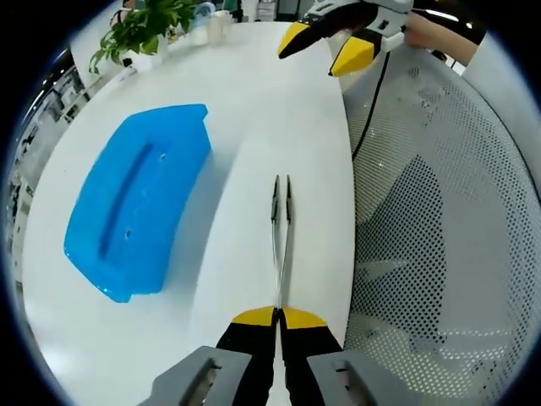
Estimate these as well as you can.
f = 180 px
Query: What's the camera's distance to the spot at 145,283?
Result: about 3.8in
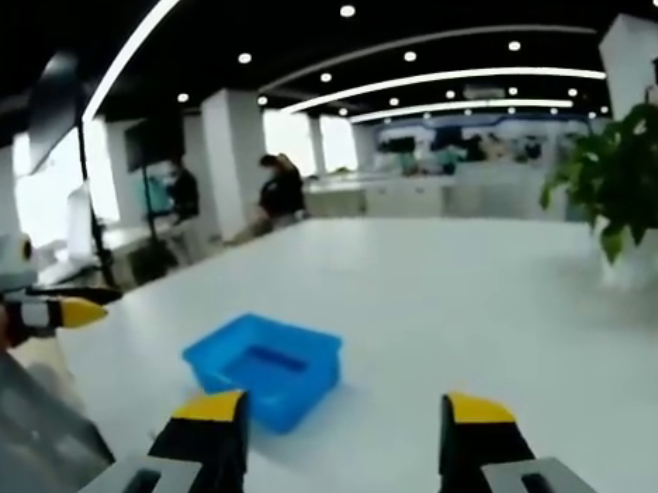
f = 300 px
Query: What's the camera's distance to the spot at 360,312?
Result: about 19.0in
